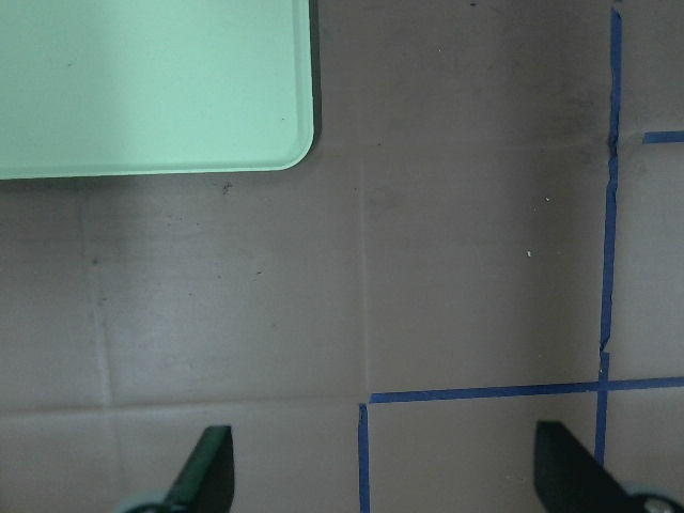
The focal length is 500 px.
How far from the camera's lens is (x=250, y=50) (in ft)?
1.392

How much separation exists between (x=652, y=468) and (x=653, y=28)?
0.427 m

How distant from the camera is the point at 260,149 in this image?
17.23 inches

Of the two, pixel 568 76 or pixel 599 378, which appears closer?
pixel 568 76

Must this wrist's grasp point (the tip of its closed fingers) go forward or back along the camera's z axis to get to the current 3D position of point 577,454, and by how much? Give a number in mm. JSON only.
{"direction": "back", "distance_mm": 38}

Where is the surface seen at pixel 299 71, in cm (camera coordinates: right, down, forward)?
(-3.8, -16.1, 42.8)

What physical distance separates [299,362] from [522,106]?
12.21 inches

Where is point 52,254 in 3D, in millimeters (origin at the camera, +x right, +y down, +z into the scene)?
(-262, -3, 447)

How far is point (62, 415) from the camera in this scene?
47.1 centimetres

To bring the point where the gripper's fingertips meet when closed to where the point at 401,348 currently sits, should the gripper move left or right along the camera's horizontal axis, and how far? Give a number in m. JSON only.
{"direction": "right", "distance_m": 0.043}

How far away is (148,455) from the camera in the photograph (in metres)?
0.480

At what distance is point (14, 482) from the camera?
47.9 cm

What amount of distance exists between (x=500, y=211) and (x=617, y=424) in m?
0.250

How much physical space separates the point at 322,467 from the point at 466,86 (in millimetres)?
385

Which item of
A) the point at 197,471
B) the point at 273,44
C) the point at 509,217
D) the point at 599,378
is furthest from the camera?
the point at 599,378

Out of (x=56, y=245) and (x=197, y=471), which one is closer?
(x=197, y=471)

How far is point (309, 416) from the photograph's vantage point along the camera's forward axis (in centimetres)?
48.1

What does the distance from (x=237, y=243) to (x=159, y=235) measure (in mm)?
70

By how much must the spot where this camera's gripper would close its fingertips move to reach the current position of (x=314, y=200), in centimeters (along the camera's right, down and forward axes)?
(-3.8, -11.0, 28.7)

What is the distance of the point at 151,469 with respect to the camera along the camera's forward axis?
0.483 meters

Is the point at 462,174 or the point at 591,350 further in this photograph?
the point at 591,350

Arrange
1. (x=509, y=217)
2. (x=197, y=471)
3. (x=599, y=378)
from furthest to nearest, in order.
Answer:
(x=599, y=378) → (x=509, y=217) → (x=197, y=471)

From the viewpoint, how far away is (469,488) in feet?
1.643

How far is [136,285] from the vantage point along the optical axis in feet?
1.491

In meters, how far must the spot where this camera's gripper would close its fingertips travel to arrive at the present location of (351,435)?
0.346

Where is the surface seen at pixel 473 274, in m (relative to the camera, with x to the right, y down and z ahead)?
(0.122, 0.015, 0.464)

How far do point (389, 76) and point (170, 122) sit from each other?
0.639 ft
